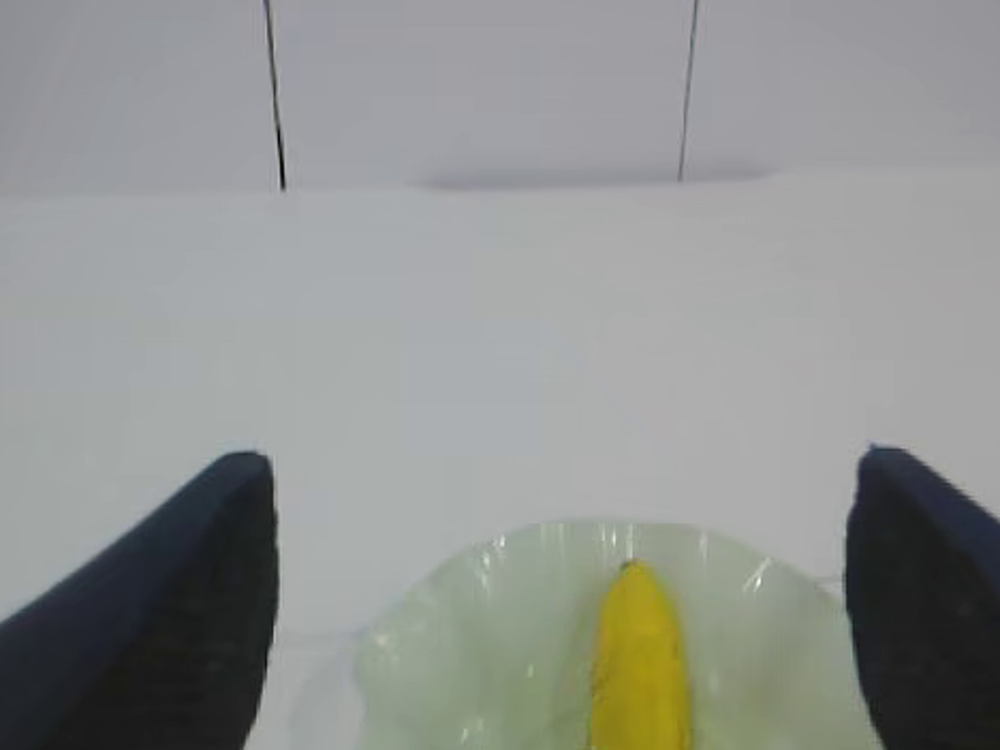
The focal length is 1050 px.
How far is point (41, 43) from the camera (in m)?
0.86
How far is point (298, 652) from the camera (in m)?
0.47
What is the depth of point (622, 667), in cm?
41.5
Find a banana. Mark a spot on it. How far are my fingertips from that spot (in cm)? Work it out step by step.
Where the fingertips would meet: at (561, 527), depth ~ 12.0 cm
Banana: at (637, 721), depth ~ 39.2 cm
Forward = object depth - fingertip depth = 39.2 - 12.0 = 27.2 cm
Right of the fingertips ~ 3.3 cm
Down from the fingertips ~ 14.3 cm
Straight-line distance = sqrt(forward**2 + right**2 + down**2) = sqrt(27.2**2 + 3.3**2 + 14.3**2) = 30.9 cm
